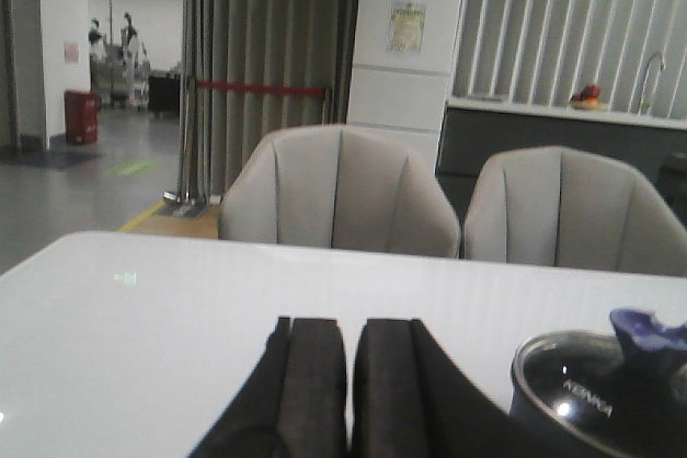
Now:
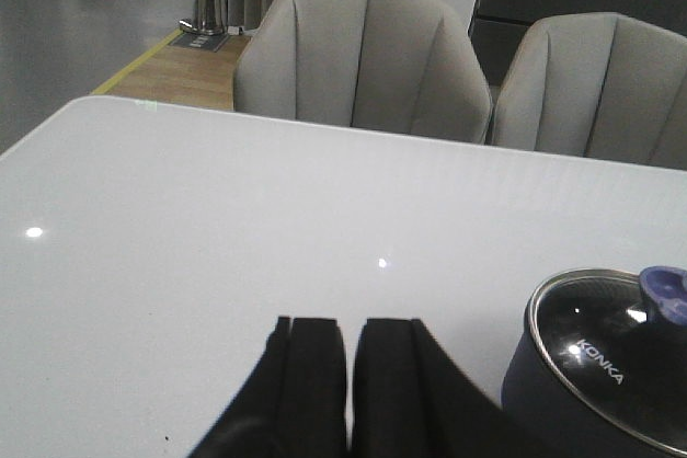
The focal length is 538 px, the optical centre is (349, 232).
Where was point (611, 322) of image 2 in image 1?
[594, 365]
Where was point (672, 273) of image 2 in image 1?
[640, 313]
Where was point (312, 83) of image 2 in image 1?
[292, 220]
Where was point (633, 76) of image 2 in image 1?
[585, 198]
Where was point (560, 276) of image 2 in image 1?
[542, 337]
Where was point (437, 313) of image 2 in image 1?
hidden
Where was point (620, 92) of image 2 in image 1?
[576, 213]
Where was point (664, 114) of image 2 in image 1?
[620, 229]
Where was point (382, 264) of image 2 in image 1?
hidden
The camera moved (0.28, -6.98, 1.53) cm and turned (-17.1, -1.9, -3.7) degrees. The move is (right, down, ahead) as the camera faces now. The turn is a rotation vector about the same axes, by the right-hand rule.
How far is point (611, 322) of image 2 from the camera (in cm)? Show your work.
Match in image 1: (594, 365)
Lens distortion: small
With the camera's turn undone = (594, 365) rotated by (17.1, 1.9, 3.7) degrees = (604, 218)
Disparity in y = 218 − 322 = -104 px
Pixels from centre = 218 − 232 = -14 px
Depth = (focal length × move down − pixels from centre × move ahead) ÷ disparity = (538 × (-6.98) − (-14) × 1.53) ÷ (-104) = (-3755.24 − (-21.42)) ÷ (-104) = -3733.82 ÷ (-104) = 35.9 cm
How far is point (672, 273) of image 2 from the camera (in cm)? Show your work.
Match in image 1: (640, 313)
Lens distortion: small
With the camera's turn undone = (640, 313) rotated by (17.1, 1.9, 3.7) degrees = (661, 171)
Disparity in y = 171 − 273 = -102 px
Pixels from centre = 171 − 232 = -61 px
Depth = (focal length × move down − pixels from centre × move ahead) ÷ disparity = (538 × (-6.98) − (-61) × 1.53) ÷ (-102) = (-3755.24 − (-93.33)) ÷ (-102) = -3661.91 ÷ (-102) = 35.9 cm
